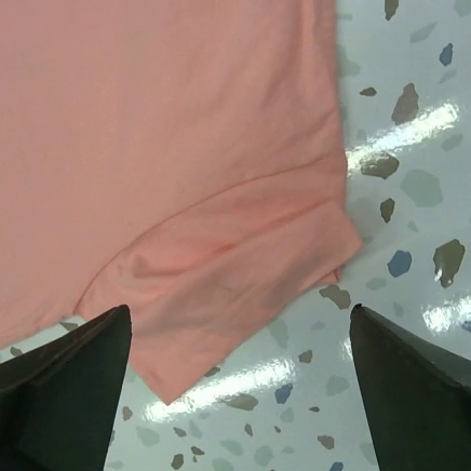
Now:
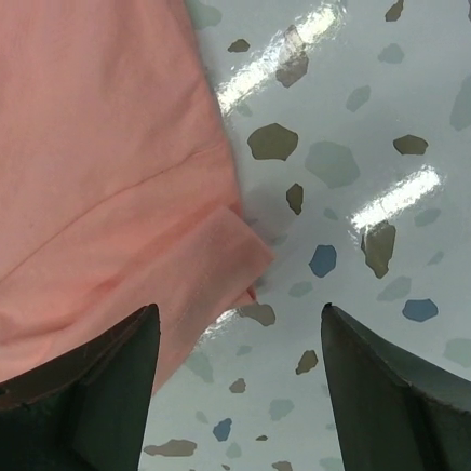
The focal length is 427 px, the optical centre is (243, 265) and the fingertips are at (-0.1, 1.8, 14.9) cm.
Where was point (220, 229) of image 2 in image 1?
[327, 217]
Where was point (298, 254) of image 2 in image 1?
[380, 254]
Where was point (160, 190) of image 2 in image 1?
[286, 183]
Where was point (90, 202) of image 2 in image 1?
[231, 182]
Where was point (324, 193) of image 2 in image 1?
[411, 210]
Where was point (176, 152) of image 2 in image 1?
[306, 156]
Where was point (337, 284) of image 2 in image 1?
[407, 285]
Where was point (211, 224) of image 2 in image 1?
[320, 212]
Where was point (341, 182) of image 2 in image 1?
[427, 203]
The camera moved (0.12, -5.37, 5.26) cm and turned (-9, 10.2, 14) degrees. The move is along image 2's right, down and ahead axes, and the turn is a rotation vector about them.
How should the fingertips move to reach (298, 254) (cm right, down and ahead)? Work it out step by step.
Match in image 1: (380, 254)
Lens distortion: small
Without the rotation = (380, 254) rotated by (9, -10.2, -14) degrees = (288, 165)
Parallax in y = 165 − 254 = -89 px
Pixels from centre = 165 − 265 = -100 px
Depth = (focal length × move down − pixels from centre × move ahead) ÷ parallax = (427 × (-5.37) − (-100) × 5.26) ÷ (-89) = (-2292.99 − (-526)) ÷ (-89) = -1766.99 ÷ (-89) = 19.9 cm
Right of the camera = (x − centre x) × depth ÷ focal length = (298 − 243) × 19.9 ÷ 427 = 2.6 cm
Down from the camera = (y − centre y) × depth ÷ focal length = (254 − 265) × 19.9 ÷ 427 = -0.5 cm
From the fingertips = (right, down, depth) − fingertips = (2.6, -0.5, 19.9) − (-0.1, 1.8, 14.9) = (2.7, -2.3, 5.0) cm
Between the fingers? no
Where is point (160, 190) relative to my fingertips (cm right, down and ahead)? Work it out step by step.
Match in image 1: (286, 183)
Lens distortion: small
Without the rotation = (286, 183) rotated by (9, -10.2, -14) degrees = (180, 112)
Parallax in y = 112 − 190 = -78 px
Pixels from centre = 112 − 265 = -153 px
Depth = (focal length × move down − pixels from centre × move ahead) ÷ parallax = (427 × (-5.37) − (-153) × 5.26) ÷ (-78) = (-2292.99 − (-804.78)) ÷ (-78) = -1488.21 ÷ (-78) = 19.1 cm
Right of the camera = (x − centre x) × depth ÷ focal length = (160 − 243) × 19.1 ÷ 427 = -3.7 cm
Down from the camera = (y − centre y) × depth ÷ focal length = (190 − 265) × 19.1 ÷ 427 = -3.4 cm
From the fingertips = (right, down, depth) − fingertips = (-3.7, -3.4, 19.1) − (-0.1, 1.8, 14.9) = (-3.6, -5.2, 4.2) cm
Between the fingers? no
